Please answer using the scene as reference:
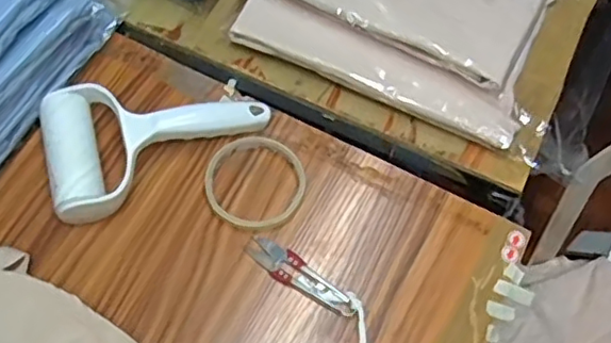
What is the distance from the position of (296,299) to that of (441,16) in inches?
11.20

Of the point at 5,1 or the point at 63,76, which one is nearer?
the point at 5,1

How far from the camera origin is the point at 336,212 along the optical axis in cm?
54.5

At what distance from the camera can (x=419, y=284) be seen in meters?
0.521

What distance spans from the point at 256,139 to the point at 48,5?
0.659 ft

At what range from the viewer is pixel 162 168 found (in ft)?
1.799

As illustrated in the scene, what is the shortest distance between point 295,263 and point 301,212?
45mm

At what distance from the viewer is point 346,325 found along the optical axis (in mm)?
503

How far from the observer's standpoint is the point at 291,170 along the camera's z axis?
1.837 ft

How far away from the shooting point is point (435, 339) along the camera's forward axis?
1.640 feet

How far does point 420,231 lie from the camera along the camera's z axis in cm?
54.1

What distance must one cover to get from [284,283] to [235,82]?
20.7 cm

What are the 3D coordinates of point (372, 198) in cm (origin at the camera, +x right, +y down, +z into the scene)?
(5.8, 2.4, 55.2)

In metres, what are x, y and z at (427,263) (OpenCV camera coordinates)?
(0.102, 0.077, 0.530)

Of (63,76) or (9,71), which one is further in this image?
(63,76)

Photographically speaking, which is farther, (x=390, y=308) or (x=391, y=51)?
(x=391, y=51)

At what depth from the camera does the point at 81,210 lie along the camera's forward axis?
503 mm

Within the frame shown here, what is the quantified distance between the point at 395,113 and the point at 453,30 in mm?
90

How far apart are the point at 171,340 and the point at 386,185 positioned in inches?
8.72

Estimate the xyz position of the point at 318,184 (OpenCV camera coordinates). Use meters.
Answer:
(0.012, 0.012, 0.555)

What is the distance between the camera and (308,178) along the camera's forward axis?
552 mm
